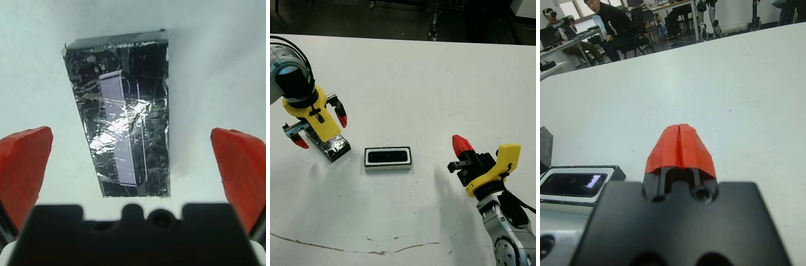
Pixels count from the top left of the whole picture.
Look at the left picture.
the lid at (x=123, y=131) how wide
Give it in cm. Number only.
5.9
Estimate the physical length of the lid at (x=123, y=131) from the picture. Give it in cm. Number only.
12.3
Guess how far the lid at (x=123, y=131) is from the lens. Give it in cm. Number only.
15.4
